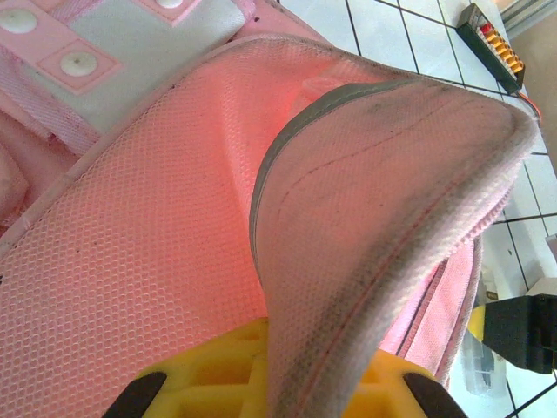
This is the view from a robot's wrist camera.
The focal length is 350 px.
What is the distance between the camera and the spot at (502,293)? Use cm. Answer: The depth is 40.4cm.
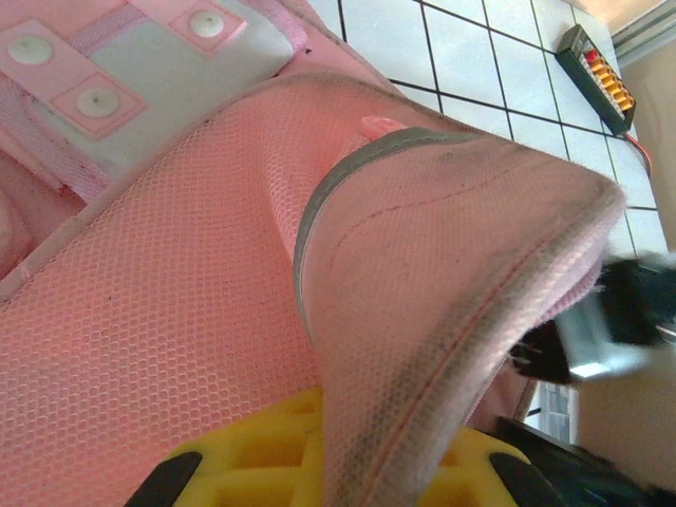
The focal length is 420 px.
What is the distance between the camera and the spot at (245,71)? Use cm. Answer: The depth is 20.2cm.
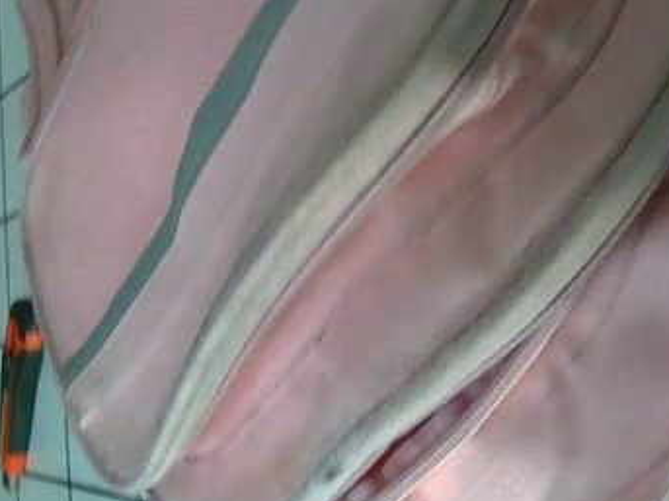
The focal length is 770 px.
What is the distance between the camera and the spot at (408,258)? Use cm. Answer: The depth is 15.8cm.
